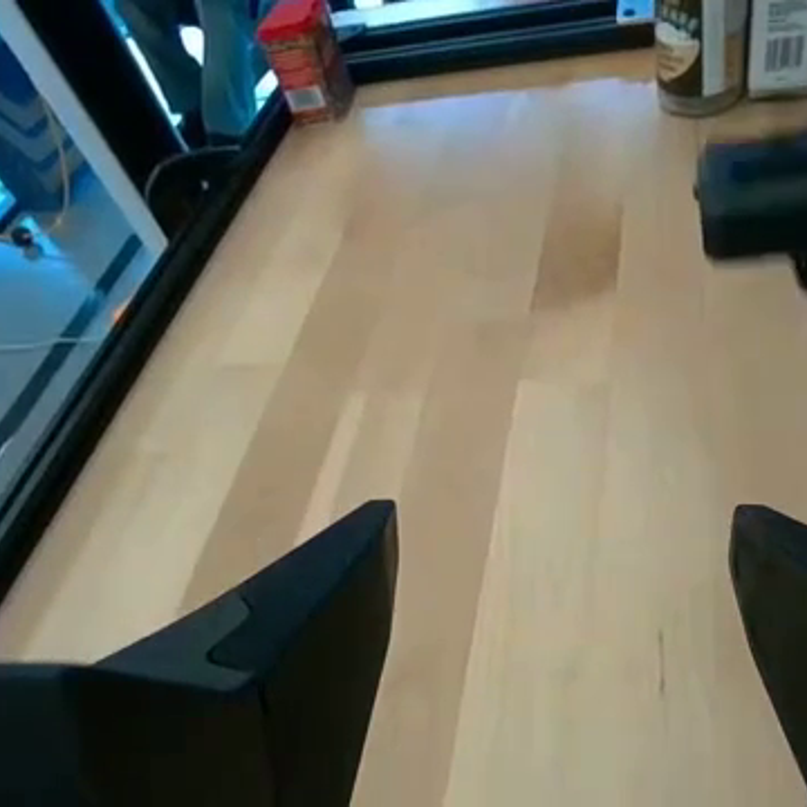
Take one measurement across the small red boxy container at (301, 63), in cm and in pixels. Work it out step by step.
Real size ≈ 5.6 cm
Opposite edges: (274, 71), (338, 49)
Apparent size = √((338 − 274)² + (71 − 49)²) = 68 px
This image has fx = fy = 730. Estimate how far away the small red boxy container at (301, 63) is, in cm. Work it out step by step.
Distance from the camera = focal length × real size / apparent size = 730 × 5.6 / 68 = 60.1 cm
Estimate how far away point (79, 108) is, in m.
1.188
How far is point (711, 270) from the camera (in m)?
0.397
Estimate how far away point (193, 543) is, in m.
0.352
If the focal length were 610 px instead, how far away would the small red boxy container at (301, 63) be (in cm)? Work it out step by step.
Distance from the camera = focal length × real size / apparent size = 610 × 5.6 / 68 = 50.2 cm
